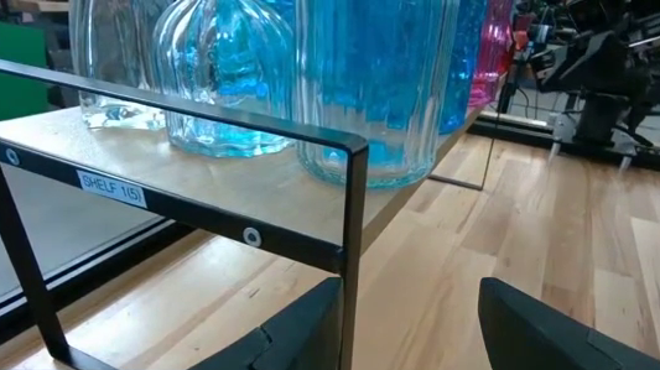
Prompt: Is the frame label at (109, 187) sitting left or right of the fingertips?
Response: I'd say left.

